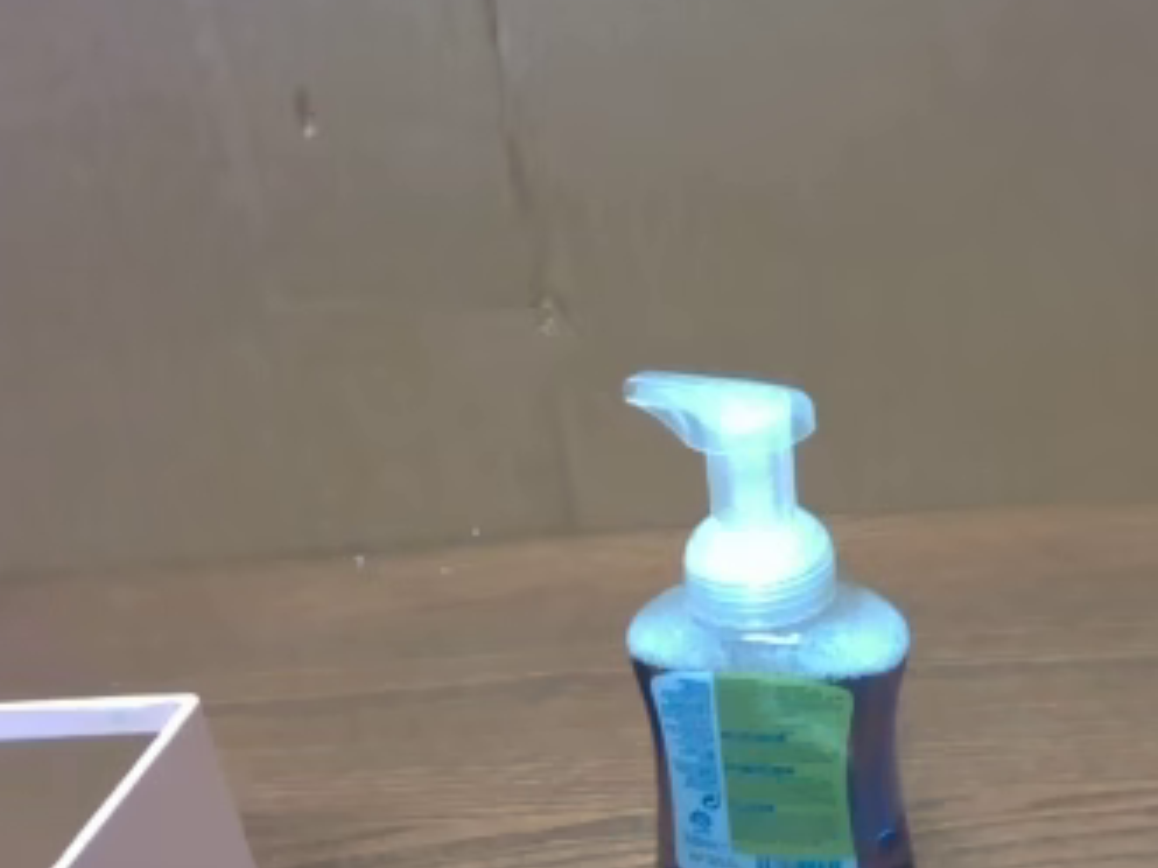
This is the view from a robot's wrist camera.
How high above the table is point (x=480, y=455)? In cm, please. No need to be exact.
5 centimeters
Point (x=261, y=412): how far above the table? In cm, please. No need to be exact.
9 centimeters
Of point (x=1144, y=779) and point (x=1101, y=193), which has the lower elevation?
Point (x=1144, y=779)
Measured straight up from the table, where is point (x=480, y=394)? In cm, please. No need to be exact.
9 centimeters
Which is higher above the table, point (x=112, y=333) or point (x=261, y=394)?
Point (x=112, y=333)
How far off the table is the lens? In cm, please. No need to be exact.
26 centimeters
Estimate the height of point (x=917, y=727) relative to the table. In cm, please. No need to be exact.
0 centimeters
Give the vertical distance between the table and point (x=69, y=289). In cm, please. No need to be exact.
16 centimeters
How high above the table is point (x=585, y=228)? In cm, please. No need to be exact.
17 centimeters
